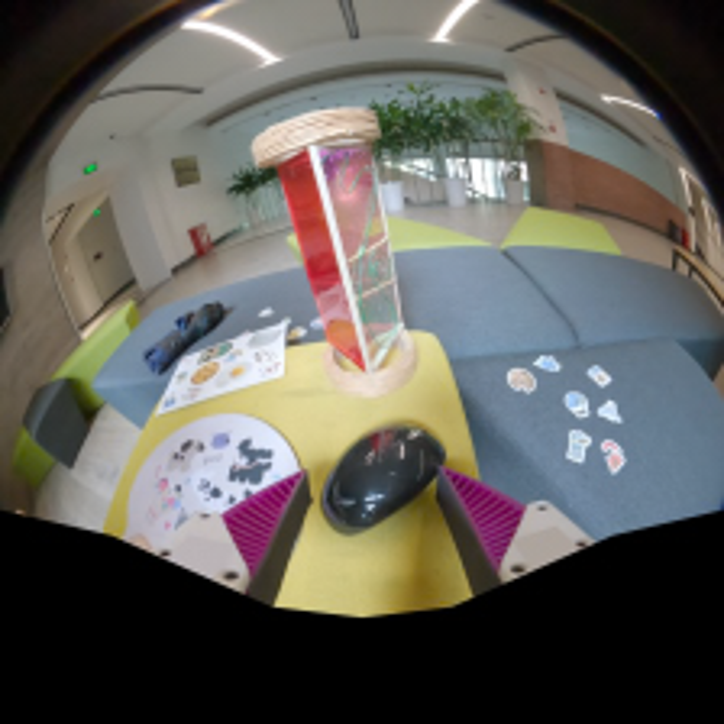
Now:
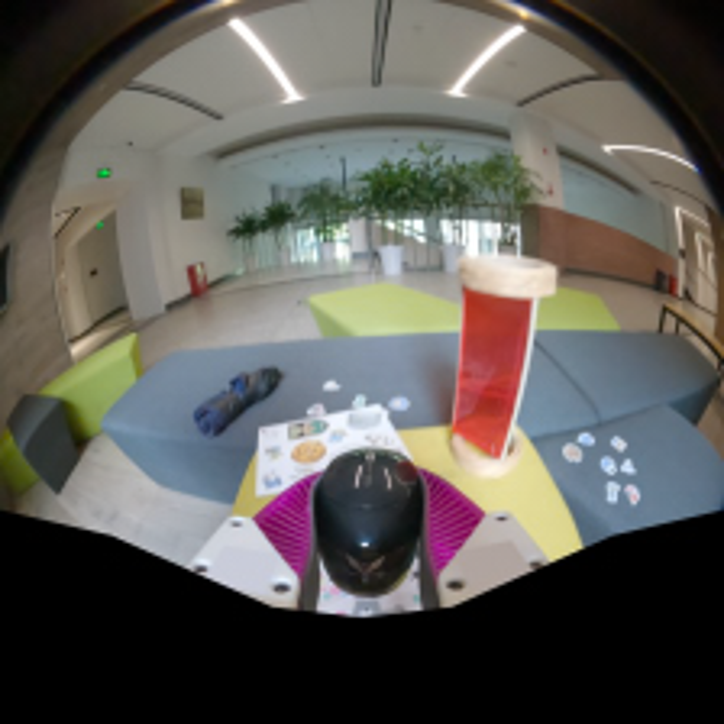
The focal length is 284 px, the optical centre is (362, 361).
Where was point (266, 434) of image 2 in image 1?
[185, 362]
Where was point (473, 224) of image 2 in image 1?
[477, 161]
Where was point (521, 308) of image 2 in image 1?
[306, 162]
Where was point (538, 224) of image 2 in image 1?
[542, 159]
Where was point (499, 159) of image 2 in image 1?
[494, 97]
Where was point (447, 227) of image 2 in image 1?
[452, 164]
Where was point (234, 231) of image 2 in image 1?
[233, 188]
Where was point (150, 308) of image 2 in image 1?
[156, 276]
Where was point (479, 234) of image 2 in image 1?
[485, 170]
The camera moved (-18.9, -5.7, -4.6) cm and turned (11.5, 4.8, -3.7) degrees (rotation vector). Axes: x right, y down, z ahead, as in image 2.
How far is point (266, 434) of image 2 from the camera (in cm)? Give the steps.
Same point in image 1: (185, 362)
Lens distortion: too large to triangulate
Depth ≈ 43.1 cm
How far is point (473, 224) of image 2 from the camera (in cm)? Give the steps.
Same point in image 1: (477, 161)
Lens distortion: too large to triangulate
Depth ≈ 390.9 cm
